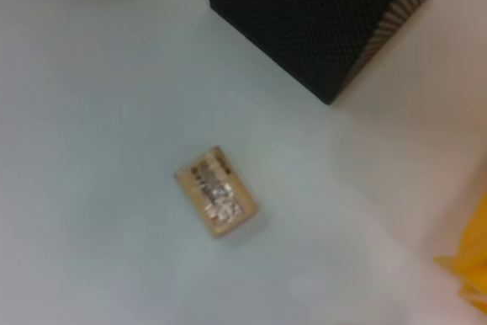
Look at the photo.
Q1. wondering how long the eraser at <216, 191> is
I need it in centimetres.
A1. approximately 3.2 centimetres

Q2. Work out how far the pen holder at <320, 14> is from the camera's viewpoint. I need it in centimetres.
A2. approximately 16.2 centimetres

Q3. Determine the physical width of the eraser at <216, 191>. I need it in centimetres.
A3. approximately 2.1 centimetres

